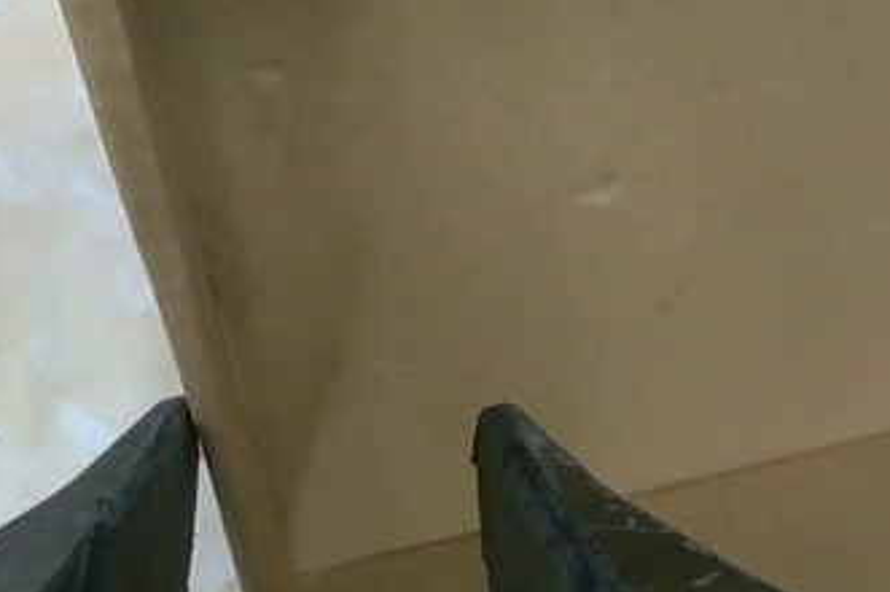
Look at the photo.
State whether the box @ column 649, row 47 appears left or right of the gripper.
Right
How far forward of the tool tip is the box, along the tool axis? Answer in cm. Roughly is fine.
7 cm
